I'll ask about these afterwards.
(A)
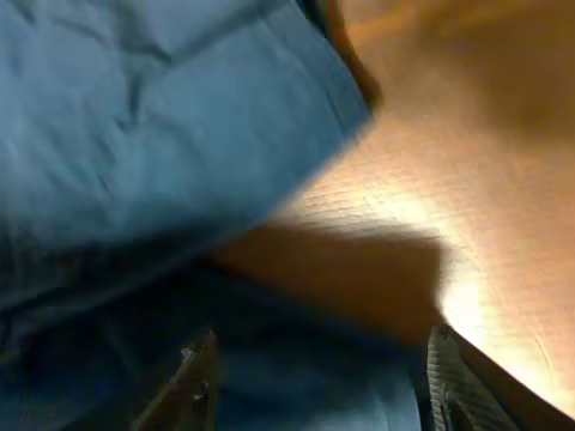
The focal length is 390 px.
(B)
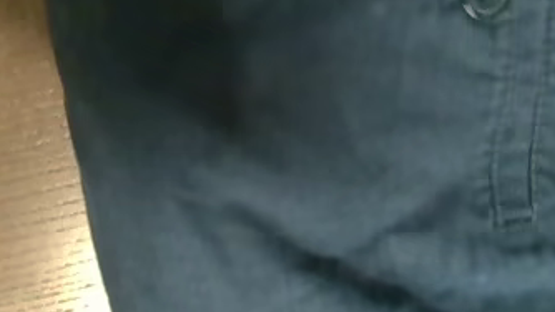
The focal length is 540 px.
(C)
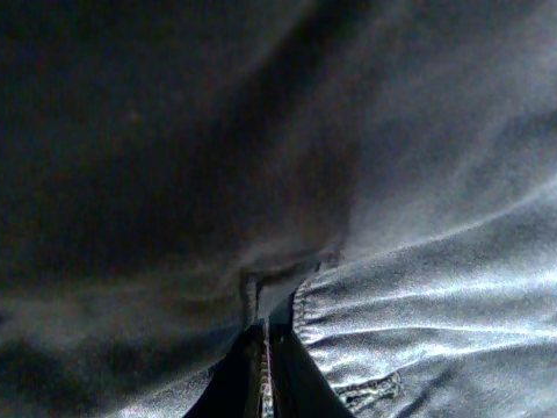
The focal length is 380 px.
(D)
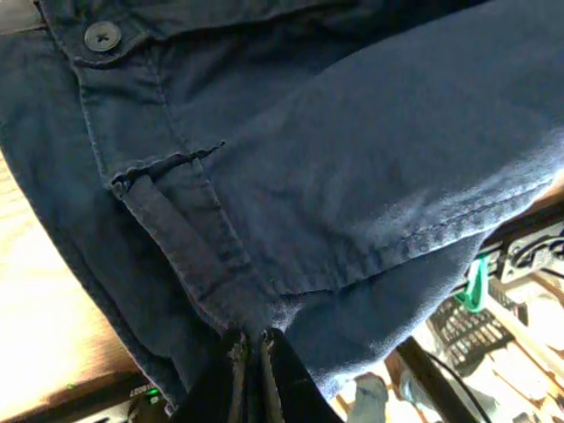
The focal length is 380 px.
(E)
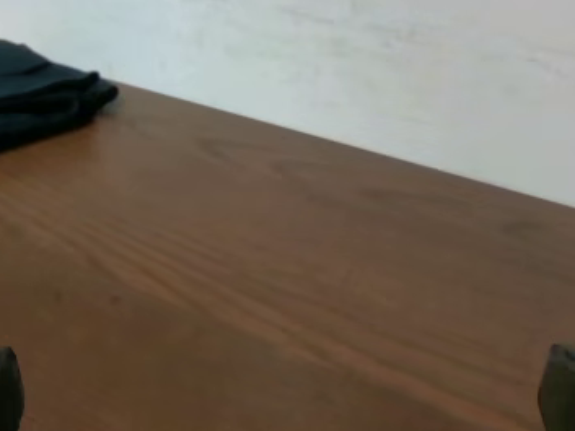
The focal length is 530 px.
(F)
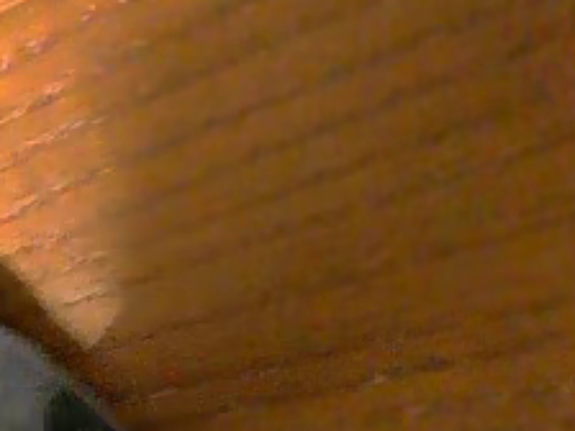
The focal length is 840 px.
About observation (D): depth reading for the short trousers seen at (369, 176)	190 millimetres
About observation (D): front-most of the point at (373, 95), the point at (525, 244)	the point at (373, 95)
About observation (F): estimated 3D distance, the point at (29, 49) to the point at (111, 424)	43 millimetres
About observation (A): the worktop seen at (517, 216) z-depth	142 millimetres
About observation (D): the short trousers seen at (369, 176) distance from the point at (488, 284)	366 millimetres
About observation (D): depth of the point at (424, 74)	208 millimetres
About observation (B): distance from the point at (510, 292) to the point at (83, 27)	188 millimetres
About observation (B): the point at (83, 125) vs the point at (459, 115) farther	the point at (459, 115)
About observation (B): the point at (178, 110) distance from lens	173 millimetres
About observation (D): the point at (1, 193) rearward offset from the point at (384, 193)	50 millimetres
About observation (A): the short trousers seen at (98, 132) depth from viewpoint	208 millimetres
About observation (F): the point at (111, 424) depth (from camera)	92 millimetres
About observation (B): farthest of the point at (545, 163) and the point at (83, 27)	the point at (545, 163)
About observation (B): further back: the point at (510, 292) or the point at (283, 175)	the point at (510, 292)
